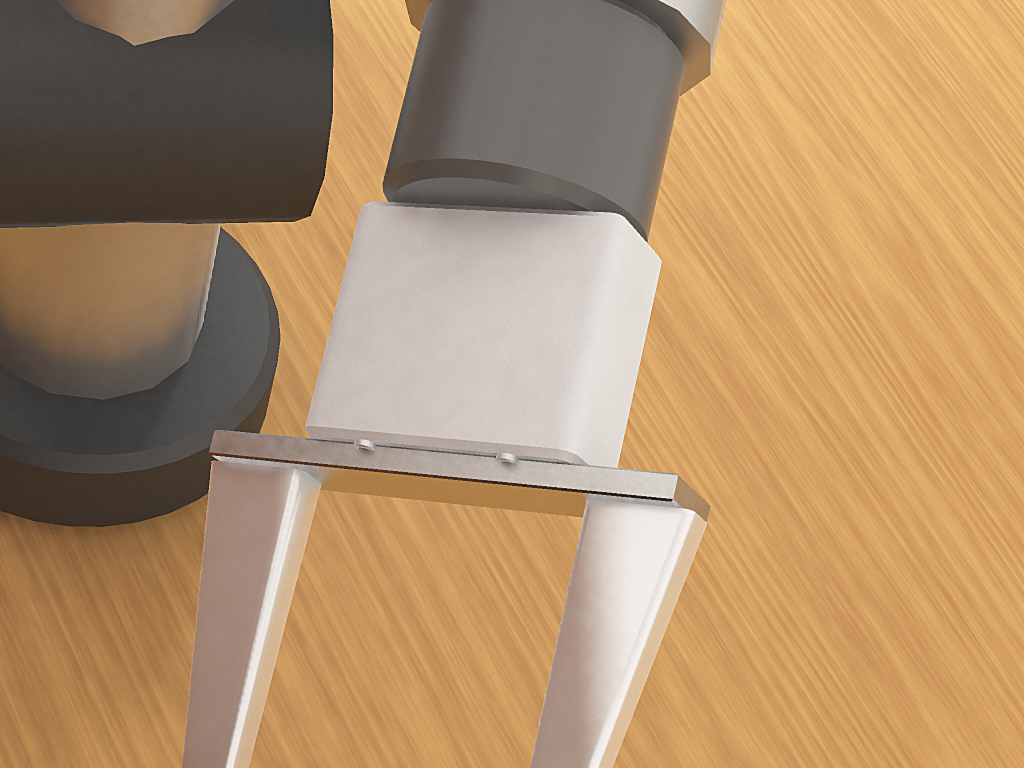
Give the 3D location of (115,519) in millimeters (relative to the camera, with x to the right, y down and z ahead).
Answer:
(-121, 42, 795)

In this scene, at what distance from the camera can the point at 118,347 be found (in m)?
0.771

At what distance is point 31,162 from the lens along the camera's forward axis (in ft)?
2.257

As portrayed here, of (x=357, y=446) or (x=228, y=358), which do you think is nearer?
(x=357, y=446)

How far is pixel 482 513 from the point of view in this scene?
32.89 inches

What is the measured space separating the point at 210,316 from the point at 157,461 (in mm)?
59

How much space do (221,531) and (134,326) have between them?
0.694 feet

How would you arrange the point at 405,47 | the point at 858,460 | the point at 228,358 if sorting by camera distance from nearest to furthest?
1. the point at 228,358
2. the point at 858,460
3. the point at 405,47

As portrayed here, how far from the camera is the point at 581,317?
1.772 ft

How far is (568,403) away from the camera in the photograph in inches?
21.04

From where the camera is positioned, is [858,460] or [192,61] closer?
[192,61]

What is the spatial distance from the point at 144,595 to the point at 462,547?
10.3cm

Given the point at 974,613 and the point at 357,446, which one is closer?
the point at 357,446

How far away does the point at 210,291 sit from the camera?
825mm

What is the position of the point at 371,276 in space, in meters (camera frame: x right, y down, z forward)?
(-0.031, -0.023, 0.565)

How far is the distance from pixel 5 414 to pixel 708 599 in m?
0.230

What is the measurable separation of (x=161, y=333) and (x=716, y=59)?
310 millimetres

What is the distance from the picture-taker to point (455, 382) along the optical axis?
0.547 meters

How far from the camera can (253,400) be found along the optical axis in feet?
2.636

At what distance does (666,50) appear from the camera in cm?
56.6

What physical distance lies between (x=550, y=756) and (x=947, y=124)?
0.541 metres

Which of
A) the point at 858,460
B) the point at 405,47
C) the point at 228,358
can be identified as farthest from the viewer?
the point at 405,47

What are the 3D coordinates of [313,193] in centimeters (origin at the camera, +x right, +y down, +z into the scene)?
(-5.5, -5.3, 72.2)
